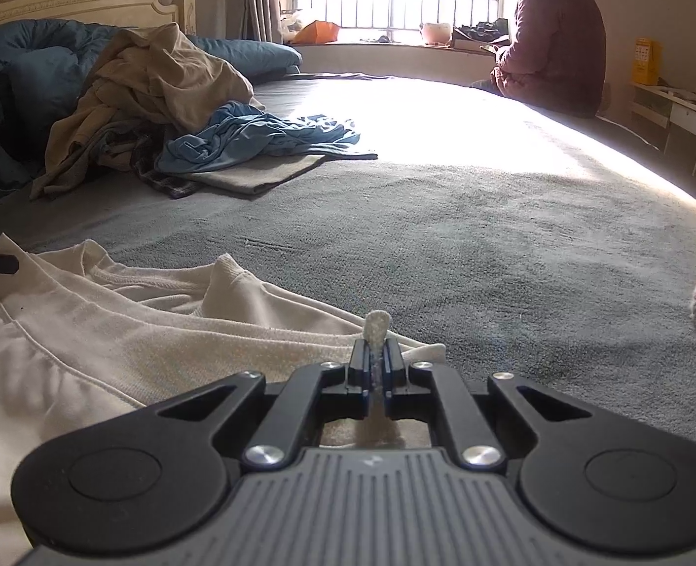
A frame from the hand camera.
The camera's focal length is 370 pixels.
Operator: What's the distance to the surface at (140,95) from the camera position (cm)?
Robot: 51.0 cm.
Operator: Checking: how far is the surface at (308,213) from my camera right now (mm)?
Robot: 376 mm.
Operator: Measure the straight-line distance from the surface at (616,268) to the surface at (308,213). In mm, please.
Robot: 314 mm.
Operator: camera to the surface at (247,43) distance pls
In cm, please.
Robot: 119.2 cm.
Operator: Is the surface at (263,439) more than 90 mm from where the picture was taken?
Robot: No.
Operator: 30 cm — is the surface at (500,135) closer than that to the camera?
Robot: No.
